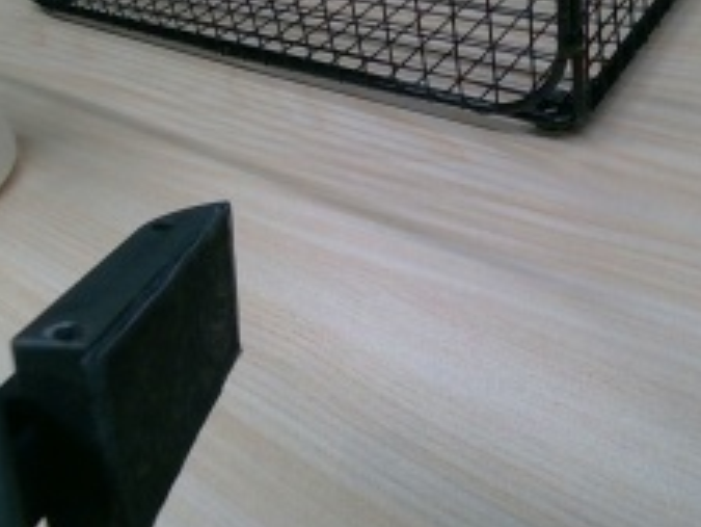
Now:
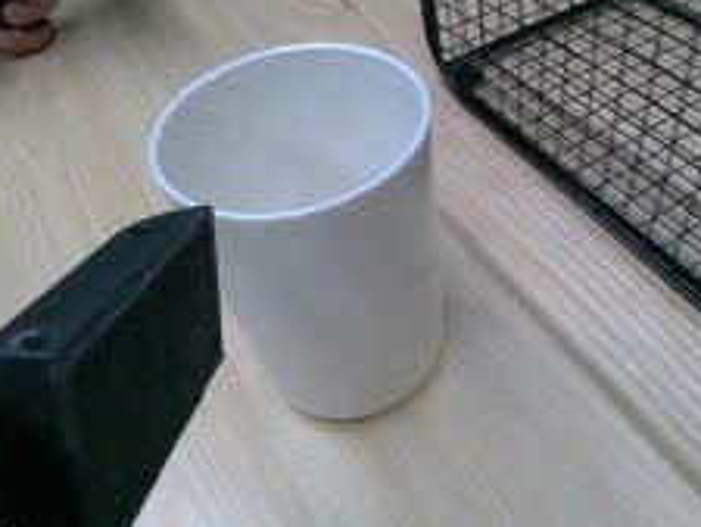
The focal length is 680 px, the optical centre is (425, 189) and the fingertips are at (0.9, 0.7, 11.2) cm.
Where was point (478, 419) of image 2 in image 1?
[55, 197]
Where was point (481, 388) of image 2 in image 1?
[61, 178]
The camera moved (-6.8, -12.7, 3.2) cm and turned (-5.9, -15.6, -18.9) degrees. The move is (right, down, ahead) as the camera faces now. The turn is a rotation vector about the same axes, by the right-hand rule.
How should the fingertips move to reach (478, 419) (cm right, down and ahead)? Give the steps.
Same point in image 1: (55, 197)
Lens distortion: small
With the camera's turn undone = (55, 197) rotated by (5.9, 15.6, 18.9) degrees = (289, 49)
Parallax in y = 49 - 419 = -370 px
Pixels from centre = 49 - 189 = -140 px
Depth = (focal length * move down - pixels from centre * move ahead) / parallax = (680 * (-12.7) - (-140) * 3.2) / (-370) = (-8636 - (-448)) / (-370) = -8188 / (-370) = 22.1 cm
Right of the camera = (x - centre x) * depth / focal length = (478 - 425) * 22.1 / 680 = 1.7 cm
Down from the camera = (y - centre y) * depth / focal length = (419 - 189) * 22.1 / 680 = 7.5 cm
Offset = (right, down, depth) - fingertips = (1.7, 7.5, 22.1) - (0.9, 0.7, 11.2) = (0.8, 6.8, 10.9) cm
Is that point where the fingertips would close? no
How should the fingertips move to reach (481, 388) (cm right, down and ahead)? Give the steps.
Same point in image 1: (61, 178)
Lens distortion: small
With the camera's turn undone = (61, 178) rotated by (5.9, 15.6, 18.9) degrees = (299, 33)
Parallax in y = 33 - 388 = -355 px
Pixels from centre = 33 - 189 = -156 px
Depth = (focal length * move down - pixels from centre * move ahead) / parallax = (680 * (-12.7) - (-156) * 3.2) / (-355) = (-8636 - (-499.2)) / (-355) = -8136.8 / (-355) = 22.9 cm
Right of the camera = (x - centre x) * depth / focal length = (481 - 425) * 22.9 / 680 = 1.9 cm
Down from the camera = (y - centre y) * depth / focal length = (388 - 189) * 22.9 / 680 = 6.7 cm
Offset = (right, down, depth) - fingertips = (1.9, 6.7, 22.9) - (0.9, 0.7, 11.2) = (1.0, 6.0, 11.7) cm
Is that point where the fingertips would close? no
